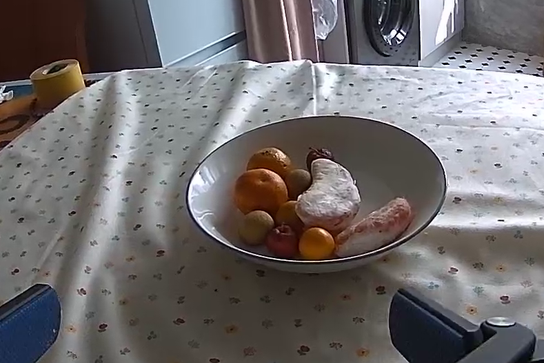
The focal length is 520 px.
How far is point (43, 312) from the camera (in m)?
0.118
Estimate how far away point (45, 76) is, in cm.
75.0
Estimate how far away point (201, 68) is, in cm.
77.9
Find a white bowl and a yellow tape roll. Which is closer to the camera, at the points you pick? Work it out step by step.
White bowl: at (389, 163), depth ≈ 43.3 cm
Yellow tape roll: at (60, 79), depth ≈ 74.3 cm
Comparison: 43.3 < 74.3
Closer to the camera: white bowl
